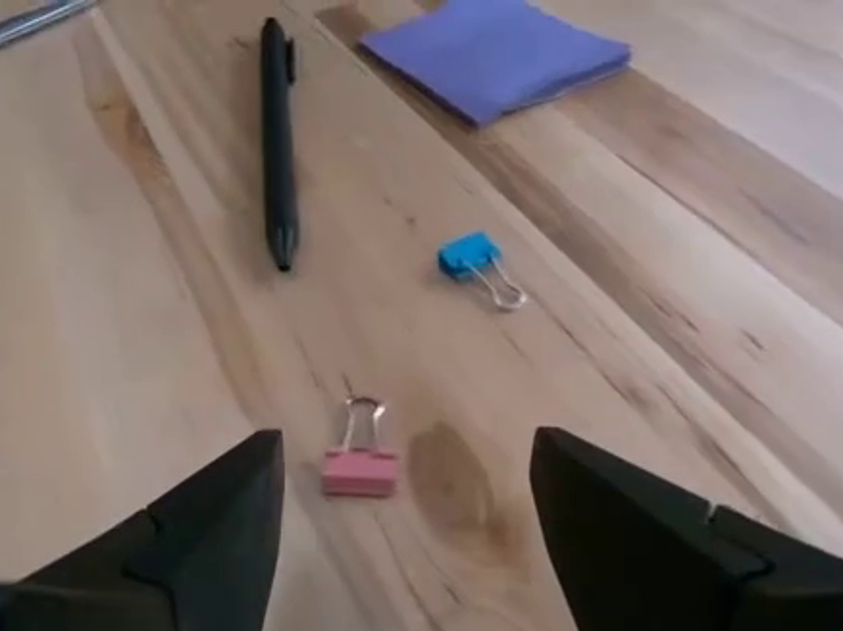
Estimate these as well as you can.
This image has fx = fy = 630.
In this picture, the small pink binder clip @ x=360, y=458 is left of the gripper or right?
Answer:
Left.
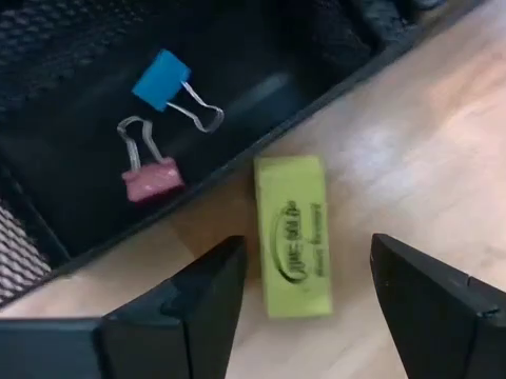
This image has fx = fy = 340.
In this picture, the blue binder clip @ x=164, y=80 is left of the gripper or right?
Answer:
Left.
